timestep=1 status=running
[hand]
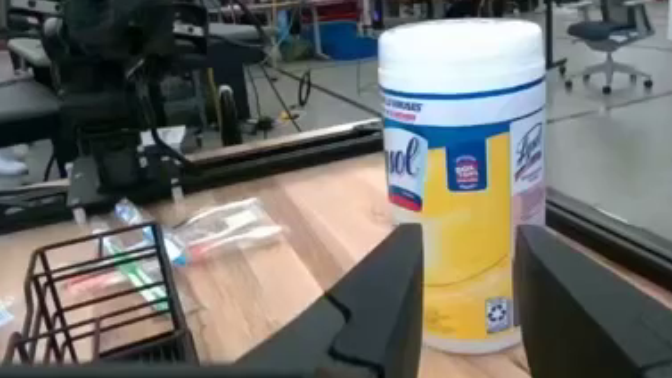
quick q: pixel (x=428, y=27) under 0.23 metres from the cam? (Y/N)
N.

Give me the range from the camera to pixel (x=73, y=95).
0.664 metres.

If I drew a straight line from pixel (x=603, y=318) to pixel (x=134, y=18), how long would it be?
0.512 metres.

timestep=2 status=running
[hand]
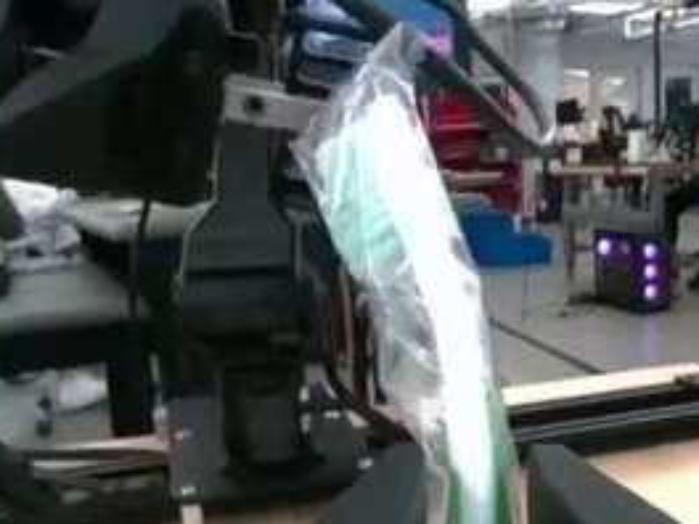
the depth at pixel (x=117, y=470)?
0.559 metres.

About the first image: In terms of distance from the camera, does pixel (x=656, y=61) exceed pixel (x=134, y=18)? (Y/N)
Y.

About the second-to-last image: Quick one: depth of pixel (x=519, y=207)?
0.353 metres.

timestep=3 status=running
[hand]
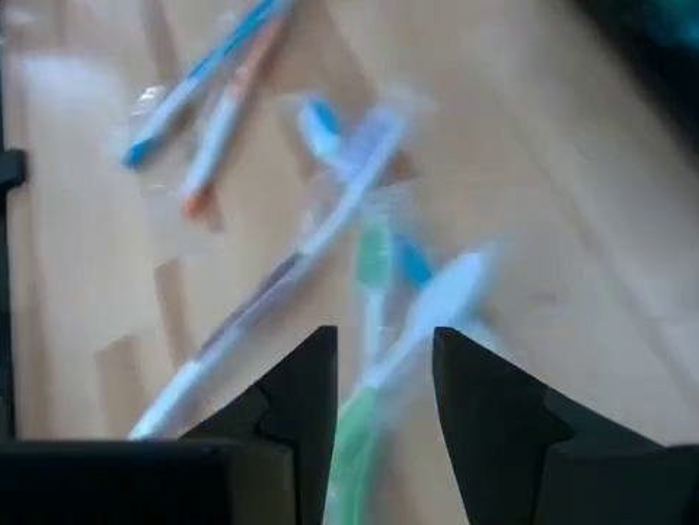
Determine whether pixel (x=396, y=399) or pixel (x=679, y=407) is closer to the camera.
Pixel (x=679, y=407).

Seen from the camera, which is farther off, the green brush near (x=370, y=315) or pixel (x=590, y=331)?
The green brush near (x=370, y=315).

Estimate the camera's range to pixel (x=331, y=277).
0.196 metres.

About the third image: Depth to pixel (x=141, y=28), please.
0.302 metres.

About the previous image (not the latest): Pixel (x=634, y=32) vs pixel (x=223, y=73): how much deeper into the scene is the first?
5.113 metres.

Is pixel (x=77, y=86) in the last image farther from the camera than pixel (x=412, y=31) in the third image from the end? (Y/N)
N.

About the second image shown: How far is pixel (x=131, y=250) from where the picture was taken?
0.917 metres.

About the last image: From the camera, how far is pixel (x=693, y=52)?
0.161 metres.

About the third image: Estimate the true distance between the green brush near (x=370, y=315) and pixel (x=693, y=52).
0.143 metres.

